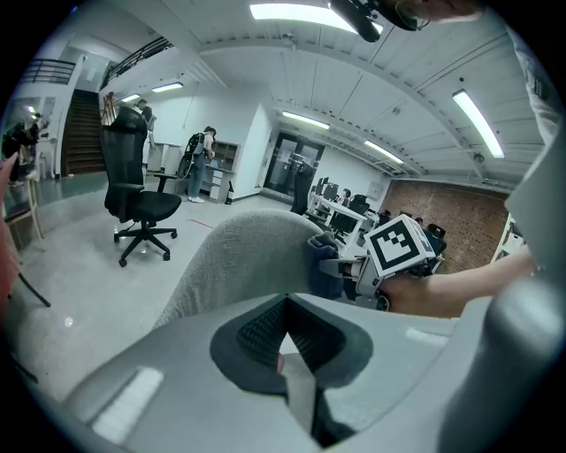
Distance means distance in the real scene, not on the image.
Q: Can you estimate how far the spot at (267, 116) is from the spot at (322, 130)?
A: 1.74 meters
Q: Give the depth of the spot at (294, 119) relative to the camera.
A: 3.38 meters
Q: Between the spot at (404, 236) and the spot at (267, 116), which is at greater depth?
A: the spot at (267, 116)
Q: quick q: the spot at (401, 288) farther from cam than the spot at (322, 130)? True or false?
A: false
Q: How far away does the spot at (172, 137) sit from the point where this was shot?
A: 2.50 meters
Q: Guess how far the spot at (217, 303) is from the lens.
A: 0.22 meters
Q: What's the 3D distance the spot at (294, 119) to the spot at (217, 303)?
A: 4.71 meters
